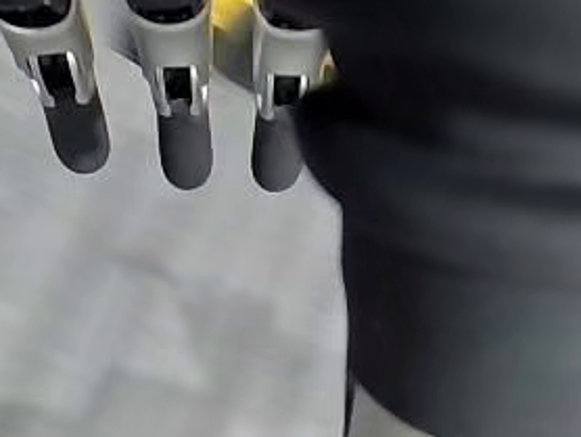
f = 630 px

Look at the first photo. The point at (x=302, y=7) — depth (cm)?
8 cm or so.

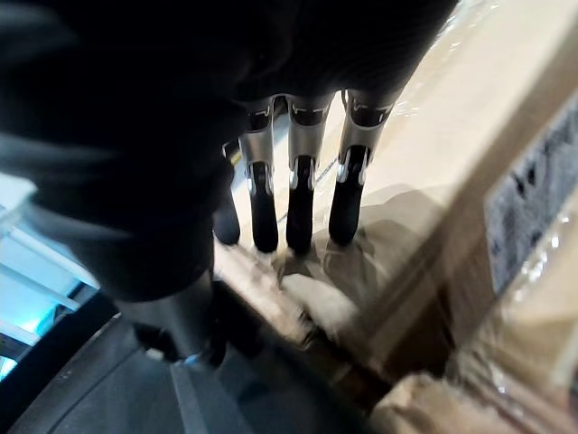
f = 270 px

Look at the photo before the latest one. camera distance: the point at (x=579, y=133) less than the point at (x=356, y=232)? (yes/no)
Yes.

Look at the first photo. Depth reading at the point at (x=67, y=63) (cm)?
About 15 cm.

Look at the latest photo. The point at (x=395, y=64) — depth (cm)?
It's about 7 cm away.

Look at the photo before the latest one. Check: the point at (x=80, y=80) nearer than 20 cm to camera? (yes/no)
Yes.

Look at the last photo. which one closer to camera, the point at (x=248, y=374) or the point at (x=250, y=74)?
It's the point at (x=250, y=74).

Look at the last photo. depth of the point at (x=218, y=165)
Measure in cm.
That's 6 cm.

